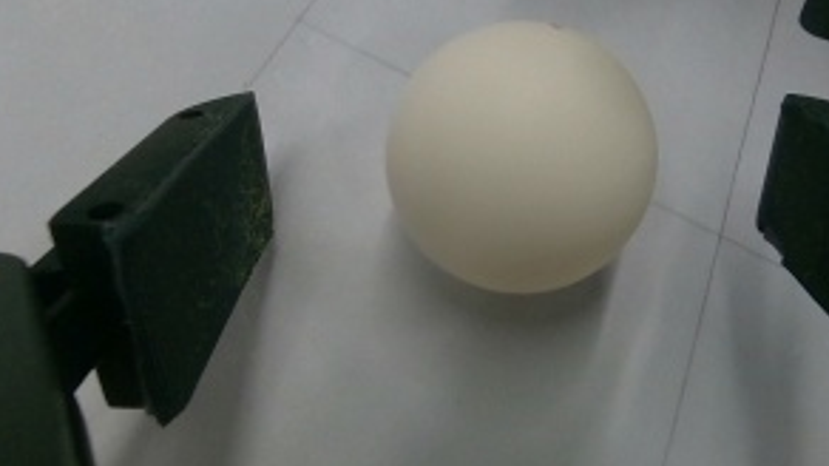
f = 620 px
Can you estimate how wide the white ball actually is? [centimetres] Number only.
3.7
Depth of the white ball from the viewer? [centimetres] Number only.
7.5
